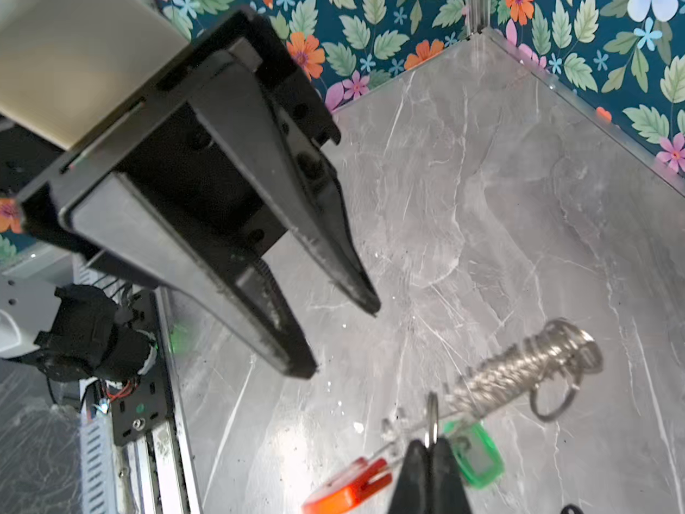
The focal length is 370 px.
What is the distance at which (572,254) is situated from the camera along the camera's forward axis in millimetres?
428

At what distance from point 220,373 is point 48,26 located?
47.5 cm

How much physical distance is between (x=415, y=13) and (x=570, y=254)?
21.36 inches

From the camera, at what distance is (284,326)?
4.85 inches

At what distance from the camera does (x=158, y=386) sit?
1.796 feet

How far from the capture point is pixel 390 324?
47.9 centimetres

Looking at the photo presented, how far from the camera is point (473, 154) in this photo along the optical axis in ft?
1.826

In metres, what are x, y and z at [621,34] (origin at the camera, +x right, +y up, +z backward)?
(0.388, 0.295, -0.433)

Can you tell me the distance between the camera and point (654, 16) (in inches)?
14.90

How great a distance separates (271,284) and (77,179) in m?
0.065

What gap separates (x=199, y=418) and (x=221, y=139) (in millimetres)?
473

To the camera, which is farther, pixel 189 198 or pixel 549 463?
pixel 549 463

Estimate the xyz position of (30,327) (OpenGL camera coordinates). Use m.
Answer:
(-0.296, -0.064, -0.443)

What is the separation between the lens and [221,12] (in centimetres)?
61.1

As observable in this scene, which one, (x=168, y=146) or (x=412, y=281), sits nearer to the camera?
(x=168, y=146)

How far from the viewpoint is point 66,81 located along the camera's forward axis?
126 millimetres

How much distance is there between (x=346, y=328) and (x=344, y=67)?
500mm

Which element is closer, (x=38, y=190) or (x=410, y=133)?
(x=38, y=190)

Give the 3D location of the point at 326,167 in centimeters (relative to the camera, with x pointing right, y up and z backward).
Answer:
(-0.5, 3.7, -16.7)

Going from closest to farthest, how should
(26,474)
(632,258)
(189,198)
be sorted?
(189,198)
(632,258)
(26,474)

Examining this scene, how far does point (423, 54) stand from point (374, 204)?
1.319ft

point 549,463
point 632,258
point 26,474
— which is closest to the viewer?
point 549,463

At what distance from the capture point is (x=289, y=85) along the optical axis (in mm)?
153
